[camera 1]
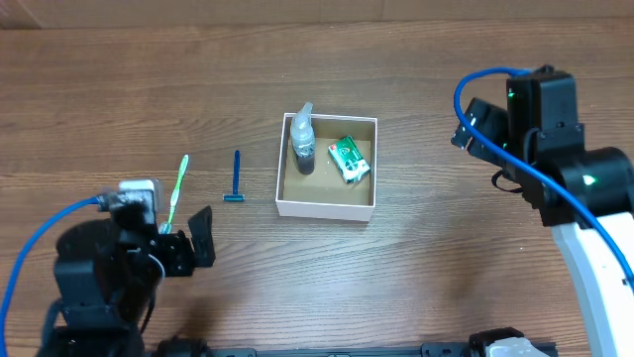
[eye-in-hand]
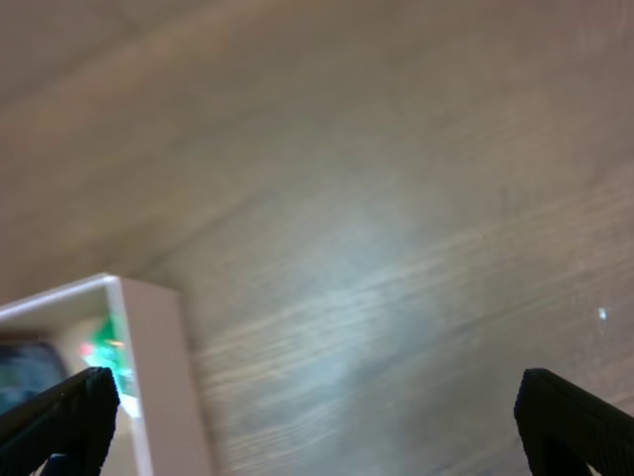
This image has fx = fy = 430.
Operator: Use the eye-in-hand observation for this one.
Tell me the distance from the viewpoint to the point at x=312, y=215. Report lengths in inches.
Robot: About 16.3 in
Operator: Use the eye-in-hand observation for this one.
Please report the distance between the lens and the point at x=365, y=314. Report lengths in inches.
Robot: About 15.1 in
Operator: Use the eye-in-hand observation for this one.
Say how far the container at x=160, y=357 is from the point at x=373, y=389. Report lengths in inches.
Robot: About 7.1 in
